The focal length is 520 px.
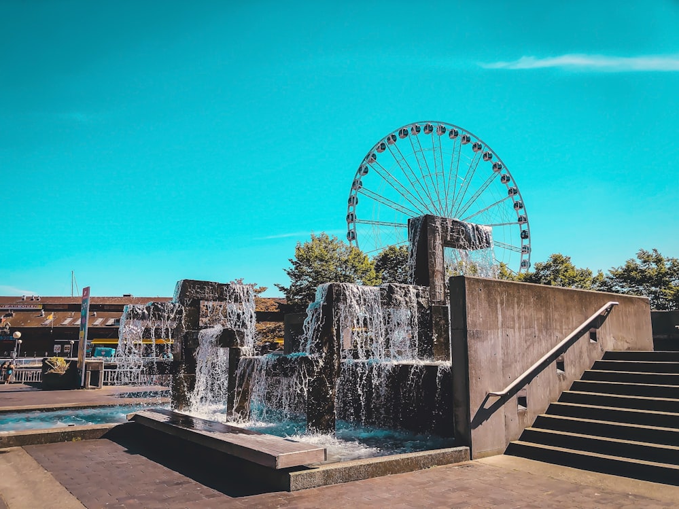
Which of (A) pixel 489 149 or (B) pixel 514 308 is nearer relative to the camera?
(B) pixel 514 308

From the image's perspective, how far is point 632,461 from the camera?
6744 mm

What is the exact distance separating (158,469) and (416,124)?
22.0 m

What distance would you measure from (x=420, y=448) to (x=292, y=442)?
2.52 meters

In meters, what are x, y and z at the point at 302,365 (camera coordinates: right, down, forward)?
(-0.66, 1.97, 9.16)

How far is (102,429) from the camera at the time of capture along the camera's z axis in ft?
31.4

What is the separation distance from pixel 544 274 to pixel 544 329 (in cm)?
3446

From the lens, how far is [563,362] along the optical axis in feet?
30.7

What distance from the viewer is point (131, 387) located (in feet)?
70.5

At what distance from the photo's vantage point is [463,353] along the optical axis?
7868 mm

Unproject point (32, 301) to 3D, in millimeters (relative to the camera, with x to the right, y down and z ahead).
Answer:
(-35669, 5468, 60323)

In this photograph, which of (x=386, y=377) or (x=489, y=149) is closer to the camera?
(x=386, y=377)

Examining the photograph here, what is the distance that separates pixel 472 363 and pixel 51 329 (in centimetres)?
4940

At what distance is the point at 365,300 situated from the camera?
10.8 meters

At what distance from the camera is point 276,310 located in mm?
44215

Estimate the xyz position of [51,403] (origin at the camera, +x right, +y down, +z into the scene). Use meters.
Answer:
(-8.24, 4.26, 14.83)

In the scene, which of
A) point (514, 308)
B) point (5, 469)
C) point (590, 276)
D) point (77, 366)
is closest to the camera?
point (5, 469)

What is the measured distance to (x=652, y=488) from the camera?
20.1 feet

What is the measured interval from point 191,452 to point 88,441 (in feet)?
8.53

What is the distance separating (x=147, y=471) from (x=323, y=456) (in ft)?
8.47

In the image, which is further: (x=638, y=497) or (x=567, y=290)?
(x=567, y=290)

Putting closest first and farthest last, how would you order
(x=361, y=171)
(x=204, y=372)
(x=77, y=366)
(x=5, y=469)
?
1. (x=5, y=469)
2. (x=204, y=372)
3. (x=77, y=366)
4. (x=361, y=171)

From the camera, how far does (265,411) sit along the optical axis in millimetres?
12155
